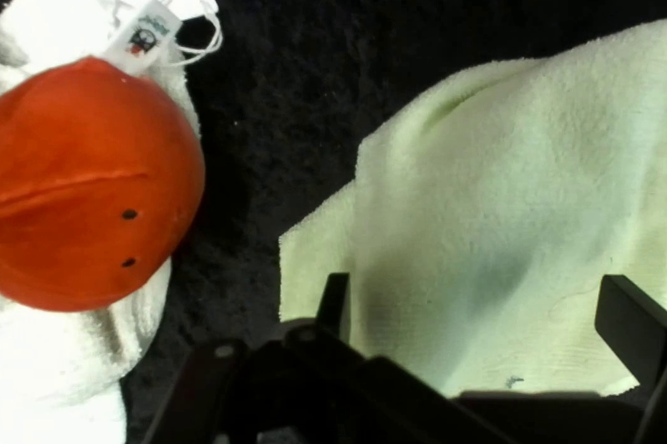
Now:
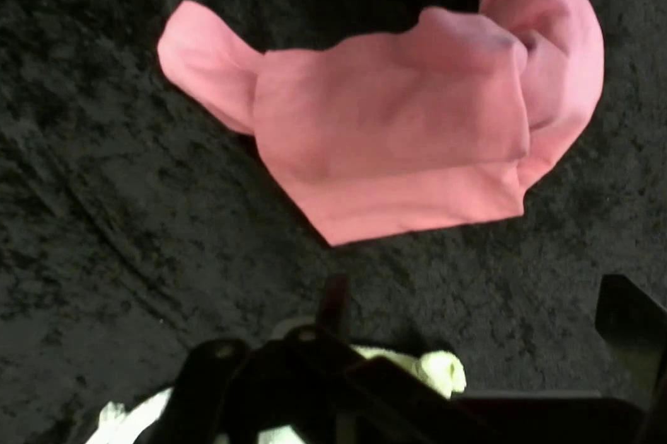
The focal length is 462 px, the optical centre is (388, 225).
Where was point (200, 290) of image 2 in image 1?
out of view
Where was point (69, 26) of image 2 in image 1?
out of view
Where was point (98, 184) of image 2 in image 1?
out of view
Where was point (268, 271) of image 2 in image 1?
out of view
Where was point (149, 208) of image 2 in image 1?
out of view
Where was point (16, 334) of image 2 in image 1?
out of view
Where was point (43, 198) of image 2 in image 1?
out of view
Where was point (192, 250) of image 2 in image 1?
out of view
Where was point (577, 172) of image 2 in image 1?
out of view
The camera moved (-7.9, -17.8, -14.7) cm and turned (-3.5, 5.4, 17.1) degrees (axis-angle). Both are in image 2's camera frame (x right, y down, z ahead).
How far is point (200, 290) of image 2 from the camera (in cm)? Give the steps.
Same point in image 1: out of view, so can't triangulate
Depth ≈ 29.5 cm
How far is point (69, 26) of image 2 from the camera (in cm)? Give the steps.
Same point in image 1: out of view, so can't triangulate
Depth ≈ 24.3 cm
